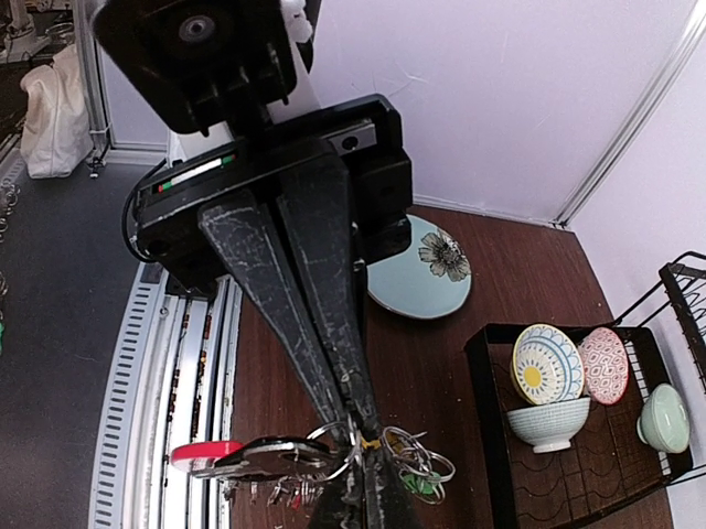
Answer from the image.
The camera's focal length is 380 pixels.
**What's the as-the-crow-flies distance from the spot at (438, 21) to the spot at (667, 317)? Use cm.**
65.4 cm

**checking depth order, the spot at (211, 120) or the spot at (168, 391) nearer the camera?**
The spot at (211, 120)

**What's the range from the camera to the spot at (462, 273)? Use cm.**
57.8 cm

**Is the spot at (530, 354) or is the spot at (321, 120) the farther one from the camera?**
The spot at (530, 354)

**What's the spatial distance between the spot at (168, 391) and the spot at (462, 273)? Use cm.**
45.3 cm

**What is the distance between the camera and the spot at (438, 21)? Use cm.**
48.4 cm

